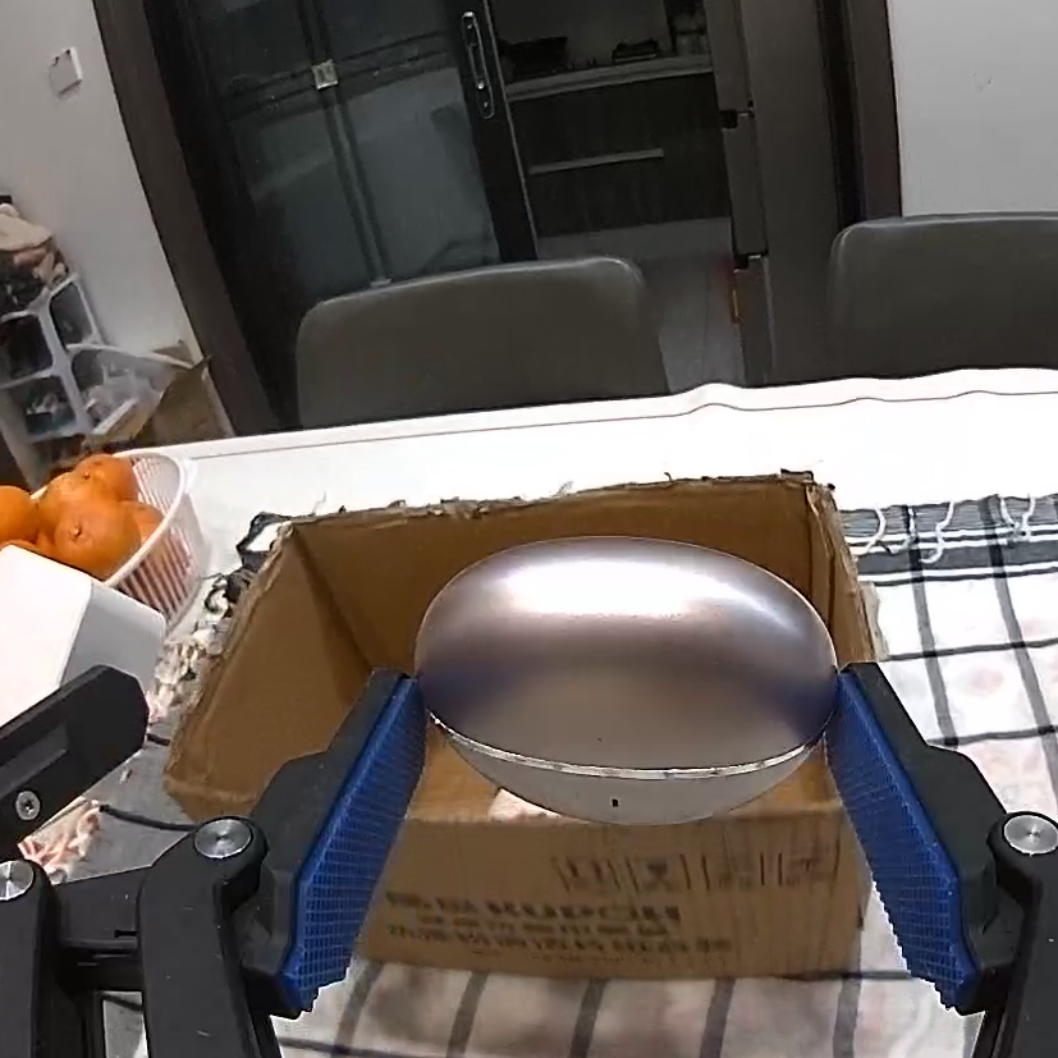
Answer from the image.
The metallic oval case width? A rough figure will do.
0.06 metres.

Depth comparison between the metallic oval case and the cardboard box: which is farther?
The cardboard box.

